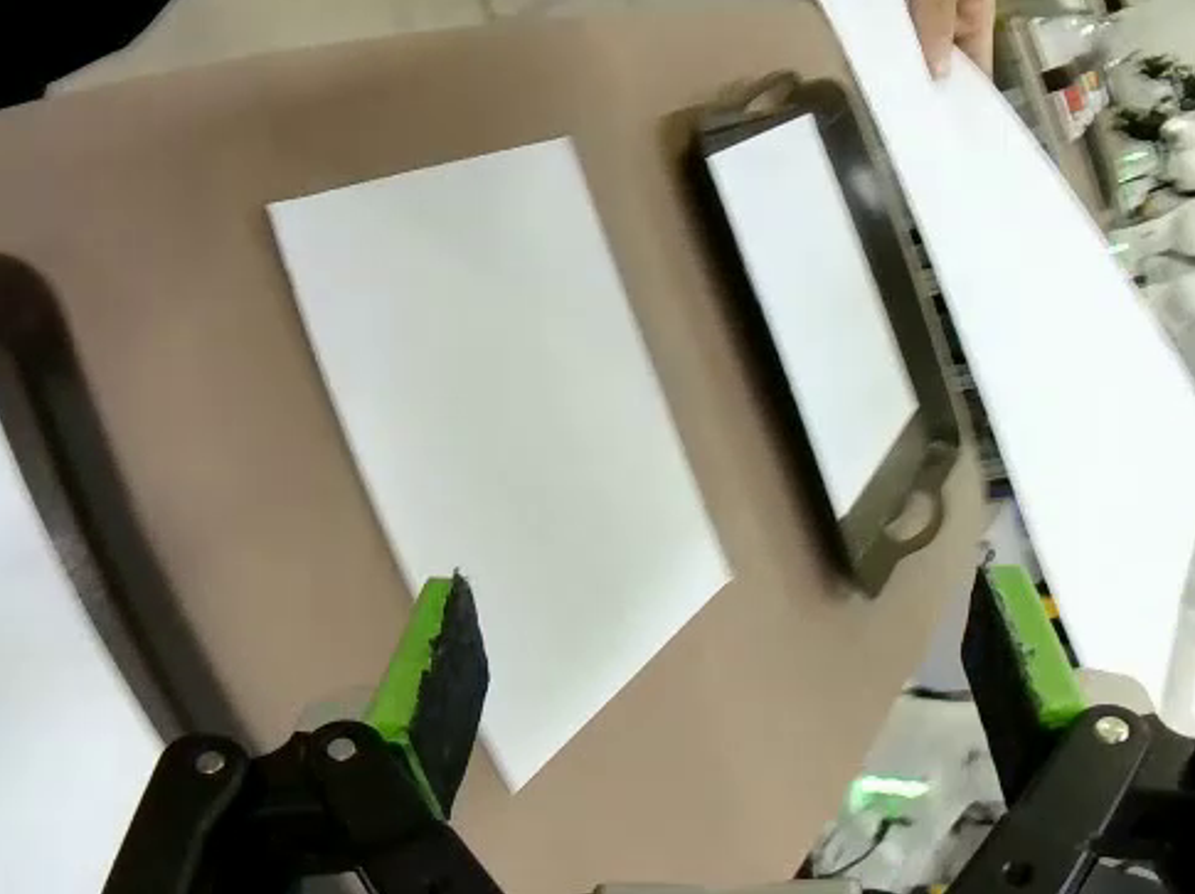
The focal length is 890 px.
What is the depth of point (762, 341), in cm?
61.4
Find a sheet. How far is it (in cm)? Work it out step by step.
Location: (794, 232)
Opposite edges: (759, 135), (879, 463)
Size in pixels = sqrt((879 - 759)^2 + (463 - 135)^2) = 349 px
Real size ≈ 29.7 cm
Depth = focal length * real size / size in pixels = 890 * 29.7 / 349 = 75.7 cm
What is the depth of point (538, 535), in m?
0.437
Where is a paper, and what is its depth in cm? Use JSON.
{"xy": [466, 314], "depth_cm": 43.1}
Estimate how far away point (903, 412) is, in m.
0.811
